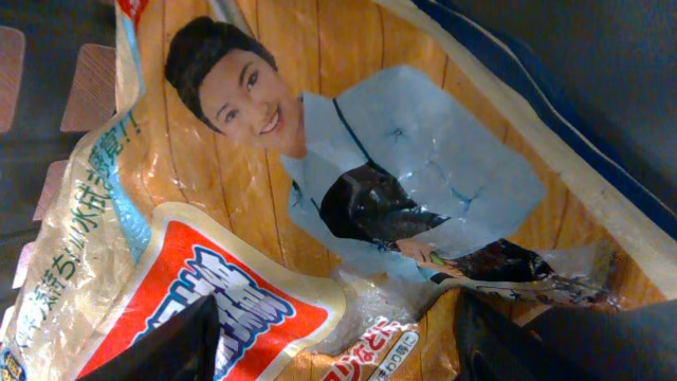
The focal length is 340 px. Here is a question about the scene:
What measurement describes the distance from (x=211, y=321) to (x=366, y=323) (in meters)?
0.039

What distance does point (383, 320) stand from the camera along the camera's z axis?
0.282ft

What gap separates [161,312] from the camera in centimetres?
8.9

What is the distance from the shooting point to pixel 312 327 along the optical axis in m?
0.086

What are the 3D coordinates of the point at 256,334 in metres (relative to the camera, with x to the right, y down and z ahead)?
(-0.022, 0.037, 0.089)

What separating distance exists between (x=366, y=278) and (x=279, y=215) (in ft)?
0.086

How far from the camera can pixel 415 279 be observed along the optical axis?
0.280 feet

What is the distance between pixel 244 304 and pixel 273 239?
0.021m

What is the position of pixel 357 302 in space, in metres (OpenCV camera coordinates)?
(0.004, 0.027, 0.084)

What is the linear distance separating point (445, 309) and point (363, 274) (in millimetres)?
24

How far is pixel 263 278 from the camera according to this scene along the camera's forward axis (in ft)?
0.274

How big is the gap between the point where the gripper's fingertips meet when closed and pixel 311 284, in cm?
1.8

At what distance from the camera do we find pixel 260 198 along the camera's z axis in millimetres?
76

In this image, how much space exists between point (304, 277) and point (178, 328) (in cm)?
3.0

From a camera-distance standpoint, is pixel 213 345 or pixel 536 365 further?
pixel 213 345

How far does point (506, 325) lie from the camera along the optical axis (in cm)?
7.6

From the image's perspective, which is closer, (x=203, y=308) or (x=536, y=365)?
(x=536, y=365)

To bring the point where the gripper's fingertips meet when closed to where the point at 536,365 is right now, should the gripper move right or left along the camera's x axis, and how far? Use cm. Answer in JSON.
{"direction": "right", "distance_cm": 3.7}

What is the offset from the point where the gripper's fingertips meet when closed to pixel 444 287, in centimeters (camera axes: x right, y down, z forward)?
(2.7, -0.9, -0.8)

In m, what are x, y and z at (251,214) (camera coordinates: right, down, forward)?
(-0.020, 0.005, 0.078)

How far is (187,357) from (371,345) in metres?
0.045

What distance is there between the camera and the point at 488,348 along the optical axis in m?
0.080

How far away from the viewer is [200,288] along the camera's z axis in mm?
89
